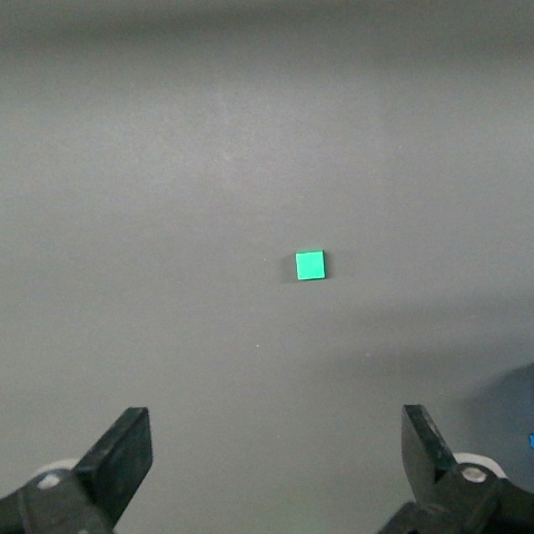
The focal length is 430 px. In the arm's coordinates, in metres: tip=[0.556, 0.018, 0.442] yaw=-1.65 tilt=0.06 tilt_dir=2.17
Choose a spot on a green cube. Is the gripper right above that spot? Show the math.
Green cube: at (309, 260)
Where the gripper would land: (311, 279)
Offset right in the image ≈ -0.002 m
Offset up in the image ≈ 0.025 m
Image right, in the arm's axes = (cos(yaw), sin(yaw)) = (cos(-1.65), sin(-1.65)) = (-0.079, -0.997)
Image up, in the arm's axes = (-sin(yaw), cos(yaw)) = (0.997, -0.079)
Move = offset right × image right + offset up × image up = -0.002 × (-0.079, -0.997) + 0.025 × (0.997, -0.079) = (0.025, 0.000) m
New position = tip + move = (0.556, 0.018) + (0.025, 0.000) = (0.581, 0.018) m
Length of the move = √(0.025² + 0.000²) = 0.025 m
Lined up (within 0.02 m)? 0.025 ≥ 0.02, so no
